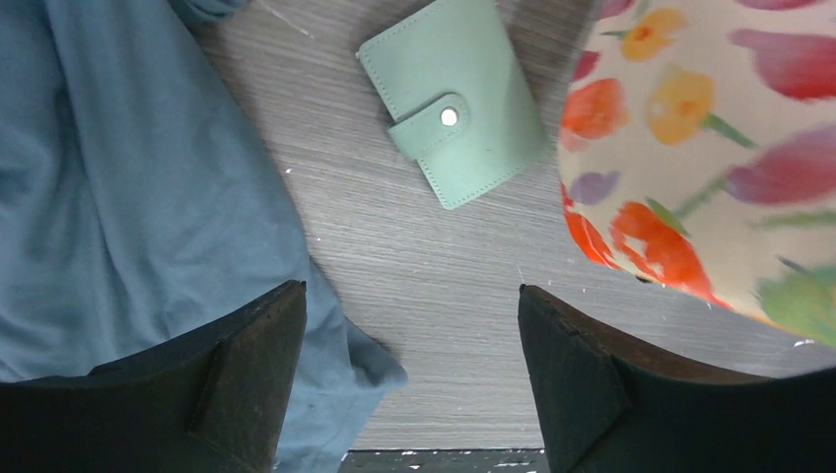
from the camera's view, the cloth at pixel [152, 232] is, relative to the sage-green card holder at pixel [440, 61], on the left.
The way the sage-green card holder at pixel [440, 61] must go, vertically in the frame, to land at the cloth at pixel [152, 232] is down.
